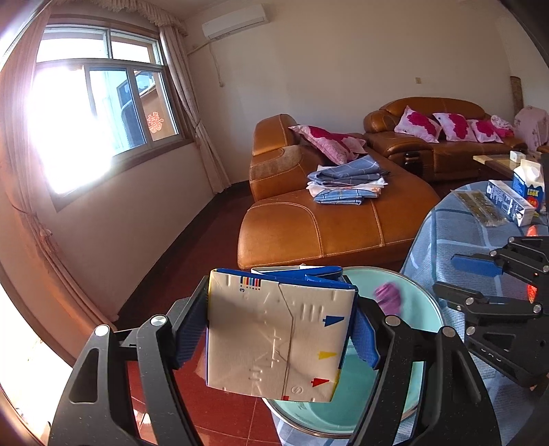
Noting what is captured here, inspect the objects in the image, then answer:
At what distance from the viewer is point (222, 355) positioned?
0.286ft

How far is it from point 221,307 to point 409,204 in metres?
0.913

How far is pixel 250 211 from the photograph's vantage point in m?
1.077

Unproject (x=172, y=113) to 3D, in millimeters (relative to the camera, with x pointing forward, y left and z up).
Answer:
(1976, 1174, 1290)

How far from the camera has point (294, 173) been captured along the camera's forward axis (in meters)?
1.164

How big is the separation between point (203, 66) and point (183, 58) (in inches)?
12.88

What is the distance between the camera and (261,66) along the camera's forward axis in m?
2.032

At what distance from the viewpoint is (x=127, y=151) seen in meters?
1.326

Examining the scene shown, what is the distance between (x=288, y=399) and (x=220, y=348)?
4.4 centimetres

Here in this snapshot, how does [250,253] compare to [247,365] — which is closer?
[247,365]

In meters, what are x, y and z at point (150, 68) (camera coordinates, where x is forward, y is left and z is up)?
(1.515, 1.359, 1.709)

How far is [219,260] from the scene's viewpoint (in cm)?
152.4

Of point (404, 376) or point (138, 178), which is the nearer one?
point (404, 376)

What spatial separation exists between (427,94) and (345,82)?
1.183 metres

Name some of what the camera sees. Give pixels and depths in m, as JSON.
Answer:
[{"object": "light green basin", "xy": [422, 308], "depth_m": 0.198}]

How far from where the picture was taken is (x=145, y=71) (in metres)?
1.502

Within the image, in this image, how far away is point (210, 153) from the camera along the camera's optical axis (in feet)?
7.807

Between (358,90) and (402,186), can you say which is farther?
(358,90)
